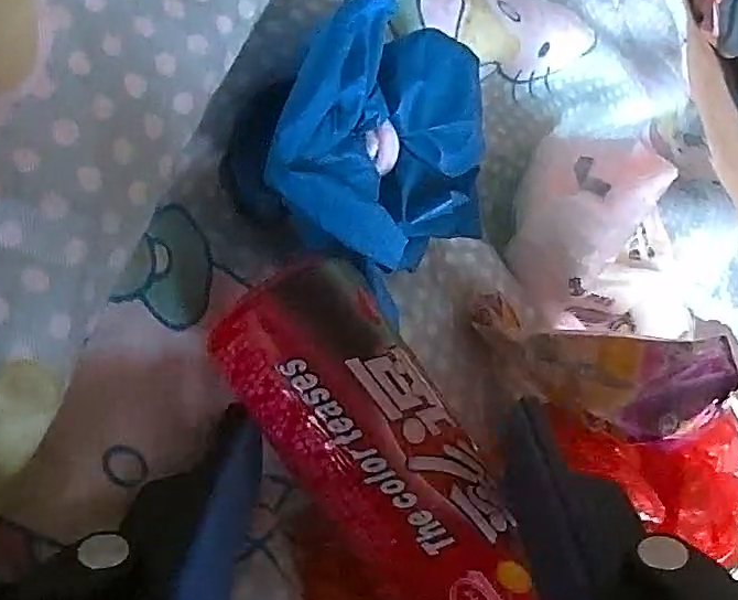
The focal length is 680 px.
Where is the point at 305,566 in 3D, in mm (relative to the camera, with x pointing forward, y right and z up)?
(116, -11, -48)

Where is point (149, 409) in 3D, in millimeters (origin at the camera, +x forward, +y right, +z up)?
(107, -36, -18)

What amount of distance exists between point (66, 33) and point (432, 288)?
0.117 m

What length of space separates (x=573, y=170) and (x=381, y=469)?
0.125 meters

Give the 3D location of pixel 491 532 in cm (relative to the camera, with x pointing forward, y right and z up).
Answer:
(11.0, 2.1, -4.0)

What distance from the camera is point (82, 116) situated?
78 mm

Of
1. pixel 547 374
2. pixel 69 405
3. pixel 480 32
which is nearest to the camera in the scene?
pixel 69 405

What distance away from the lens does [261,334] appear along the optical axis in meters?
0.111

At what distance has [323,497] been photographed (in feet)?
0.367

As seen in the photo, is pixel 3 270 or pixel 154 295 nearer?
pixel 3 270

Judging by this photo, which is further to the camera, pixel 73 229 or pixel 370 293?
pixel 370 293

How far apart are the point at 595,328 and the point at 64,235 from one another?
15.6 cm

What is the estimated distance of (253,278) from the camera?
5.23 inches

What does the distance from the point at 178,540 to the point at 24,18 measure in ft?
0.228

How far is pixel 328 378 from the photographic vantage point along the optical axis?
11.1 centimetres

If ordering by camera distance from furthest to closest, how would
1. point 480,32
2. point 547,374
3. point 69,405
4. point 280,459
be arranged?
point 480,32, point 547,374, point 280,459, point 69,405

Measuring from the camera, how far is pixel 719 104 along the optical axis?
2.632ft

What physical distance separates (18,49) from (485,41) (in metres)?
0.154

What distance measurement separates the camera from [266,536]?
114mm

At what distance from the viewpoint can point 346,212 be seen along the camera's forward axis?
12.2 centimetres

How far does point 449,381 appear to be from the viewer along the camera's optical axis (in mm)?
167

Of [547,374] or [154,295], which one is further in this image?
[547,374]

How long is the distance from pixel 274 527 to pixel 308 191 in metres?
0.060
